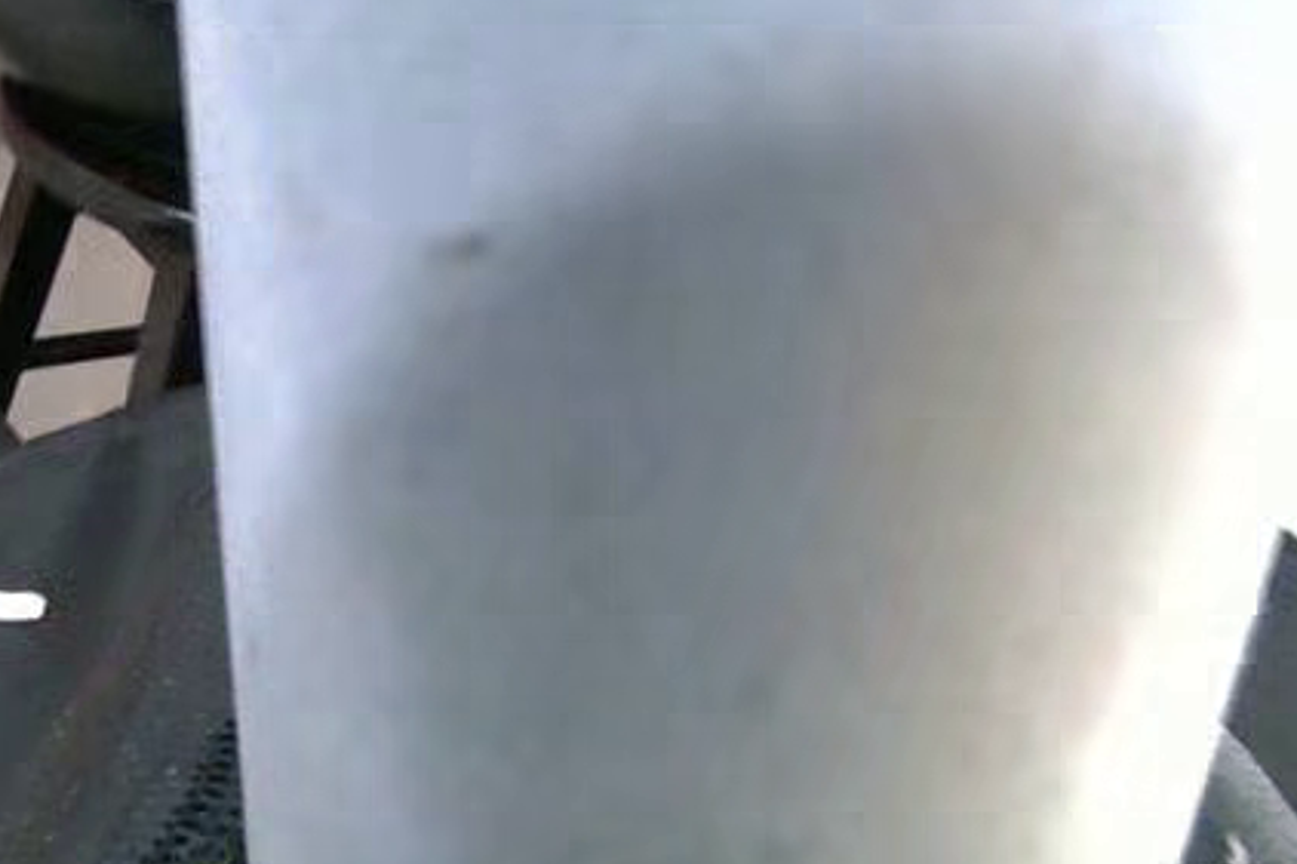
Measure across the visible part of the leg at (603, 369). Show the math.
Real size ≈ 4.3 cm
Edges: (210, 377), (1255, 356)
Size in pixels = √((1255 - 210)² + (377 - 356)²) = 1045 px
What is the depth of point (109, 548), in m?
0.332
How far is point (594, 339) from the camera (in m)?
0.047
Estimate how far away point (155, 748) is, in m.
0.065
